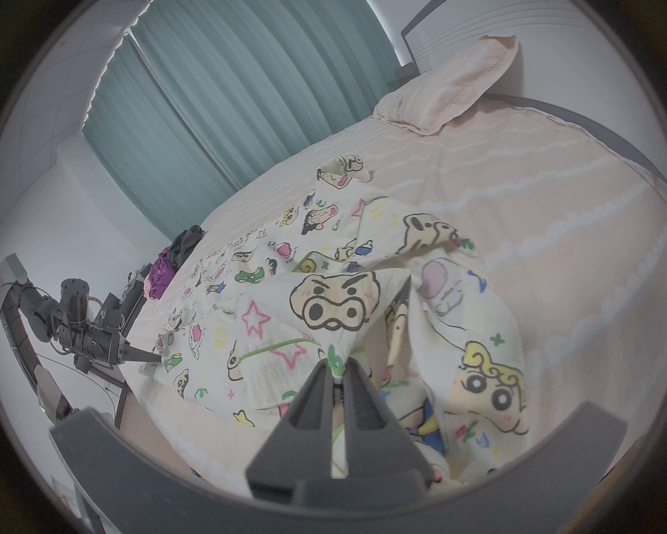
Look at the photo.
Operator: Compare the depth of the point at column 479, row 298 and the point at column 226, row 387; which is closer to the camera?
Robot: The point at column 479, row 298
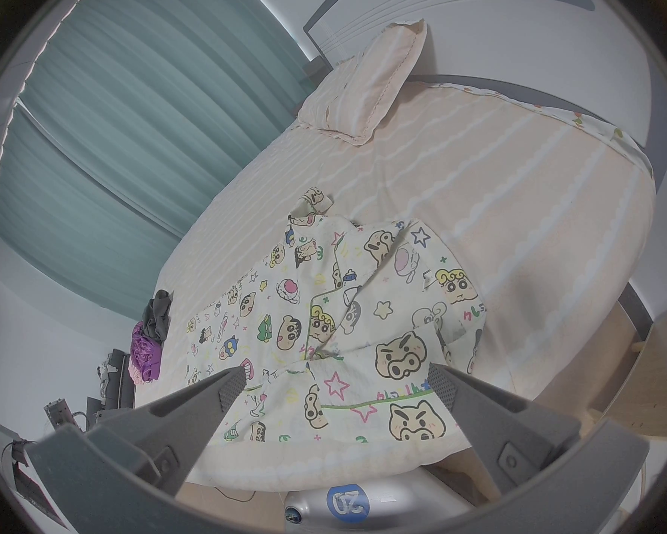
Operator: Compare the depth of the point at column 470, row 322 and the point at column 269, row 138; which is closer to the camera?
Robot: The point at column 470, row 322
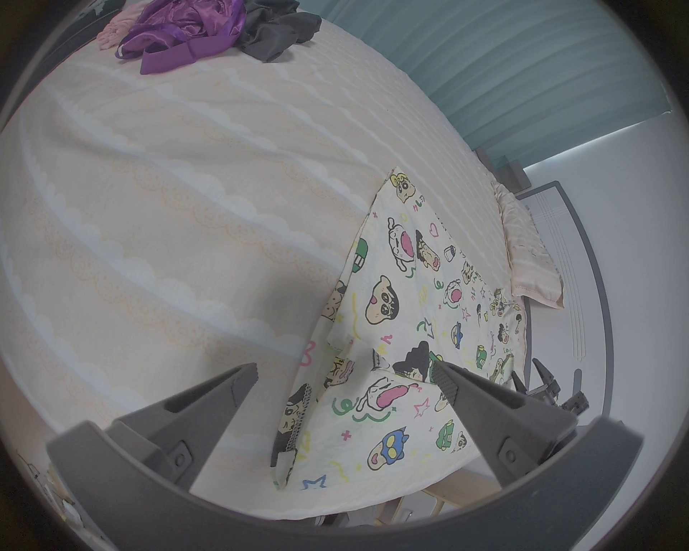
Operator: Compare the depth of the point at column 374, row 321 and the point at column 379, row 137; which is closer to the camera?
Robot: The point at column 374, row 321
